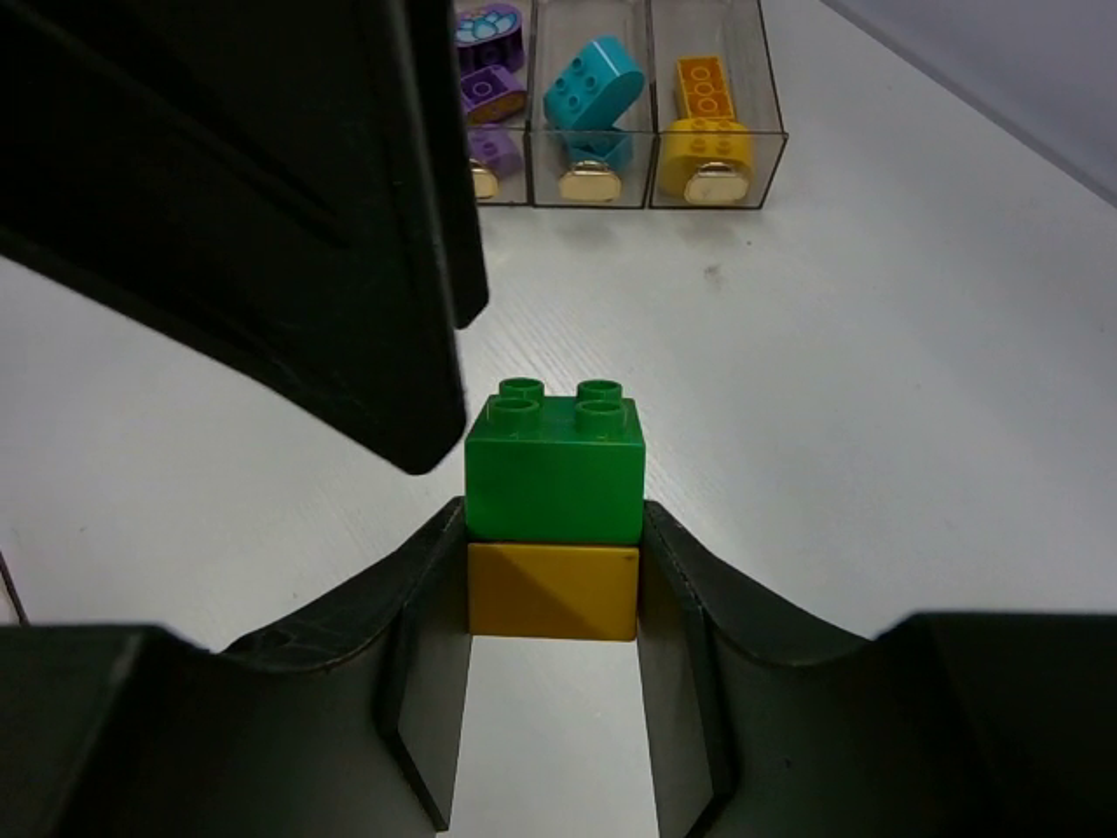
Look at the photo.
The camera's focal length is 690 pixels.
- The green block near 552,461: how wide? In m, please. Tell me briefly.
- It measures about 0.031 m.
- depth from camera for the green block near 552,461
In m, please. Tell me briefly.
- Its depth is about 0.120 m.
